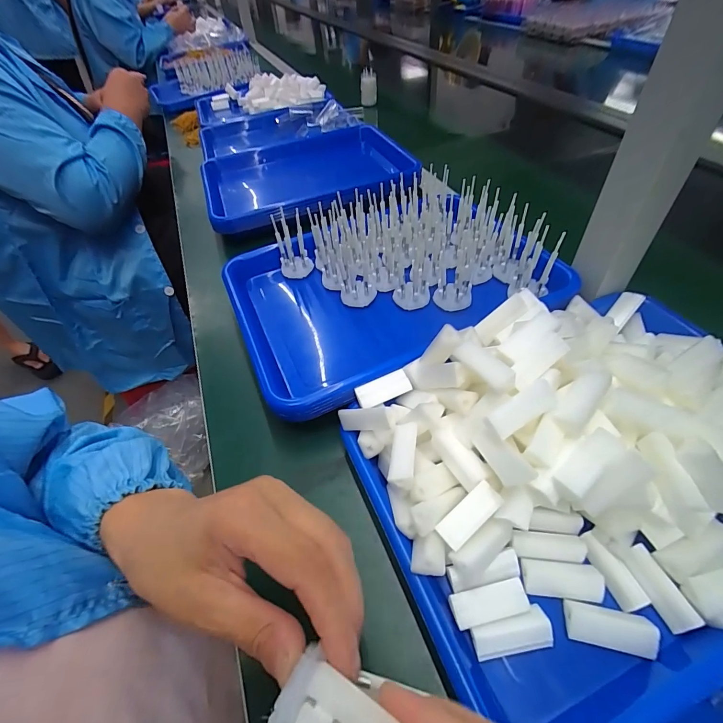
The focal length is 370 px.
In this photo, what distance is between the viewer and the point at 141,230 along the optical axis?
32.96 inches

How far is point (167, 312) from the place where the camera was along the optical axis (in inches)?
35.53

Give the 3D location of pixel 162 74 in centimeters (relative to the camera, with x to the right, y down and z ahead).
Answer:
(-74.1, -106.7, 139.1)

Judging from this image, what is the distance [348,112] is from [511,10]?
126.6 cm

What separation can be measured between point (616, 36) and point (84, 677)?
1.697 m

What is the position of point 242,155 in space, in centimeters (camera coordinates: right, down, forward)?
(-22.9, -39.8, 72.4)

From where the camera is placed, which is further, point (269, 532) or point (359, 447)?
point (359, 447)

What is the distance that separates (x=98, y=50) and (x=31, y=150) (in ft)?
4.877

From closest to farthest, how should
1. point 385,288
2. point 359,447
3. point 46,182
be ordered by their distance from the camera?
point 359,447
point 385,288
point 46,182

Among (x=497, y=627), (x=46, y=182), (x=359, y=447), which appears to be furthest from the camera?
(x=46, y=182)

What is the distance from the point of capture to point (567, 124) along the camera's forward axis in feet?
2.504

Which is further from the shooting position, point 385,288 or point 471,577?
point 385,288

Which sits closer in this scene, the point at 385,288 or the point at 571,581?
the point at 571,581

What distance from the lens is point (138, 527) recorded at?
0.662ft

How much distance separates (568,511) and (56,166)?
2.965 ft

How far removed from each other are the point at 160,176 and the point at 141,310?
58.7 centimetres

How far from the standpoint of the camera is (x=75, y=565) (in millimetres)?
188

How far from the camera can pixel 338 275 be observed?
1.394ft

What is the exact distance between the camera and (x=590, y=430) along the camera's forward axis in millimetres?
229

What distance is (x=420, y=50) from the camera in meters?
1.313

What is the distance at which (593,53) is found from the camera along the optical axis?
1.228m

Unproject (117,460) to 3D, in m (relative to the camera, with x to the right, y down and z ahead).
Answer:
(-0.157, 0.064, 0.240)

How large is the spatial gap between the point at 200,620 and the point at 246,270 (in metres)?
0.380
